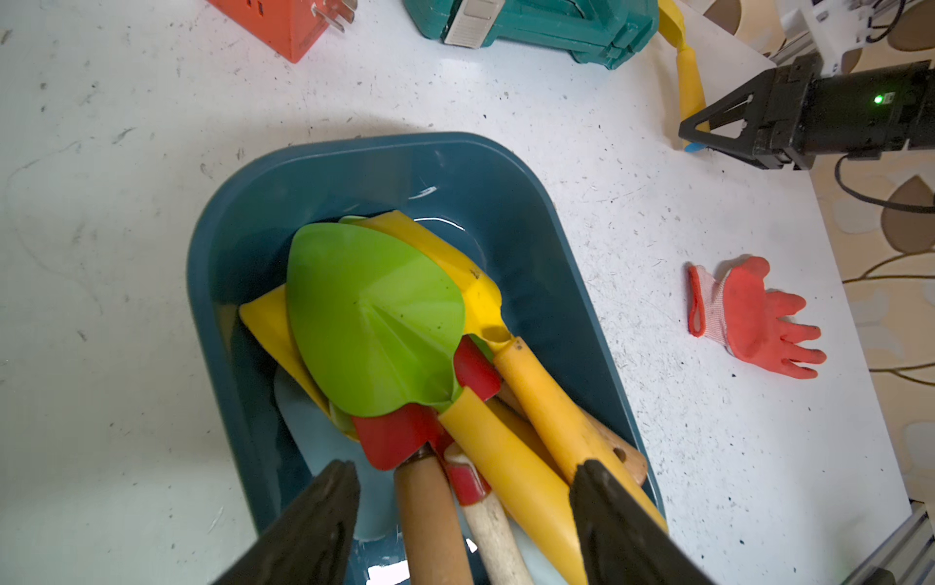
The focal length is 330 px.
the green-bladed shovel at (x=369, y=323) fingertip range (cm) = 7
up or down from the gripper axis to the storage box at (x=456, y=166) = up
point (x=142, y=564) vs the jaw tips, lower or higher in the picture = lower
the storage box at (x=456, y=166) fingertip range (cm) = 15
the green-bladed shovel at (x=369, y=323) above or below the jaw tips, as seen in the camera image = above
